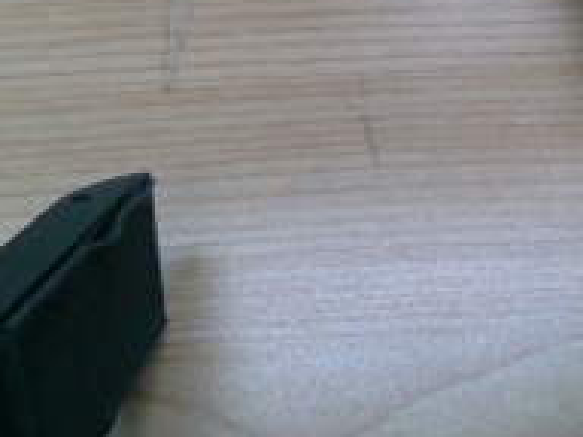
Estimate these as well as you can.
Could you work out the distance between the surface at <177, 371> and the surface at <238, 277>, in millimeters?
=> Around 17 mm
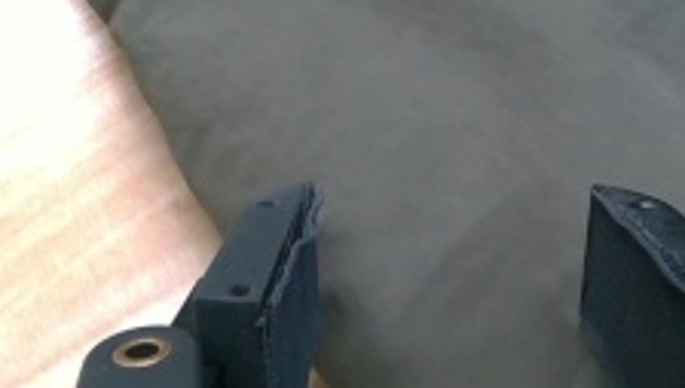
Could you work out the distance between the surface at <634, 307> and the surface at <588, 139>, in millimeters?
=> Around 65 mm
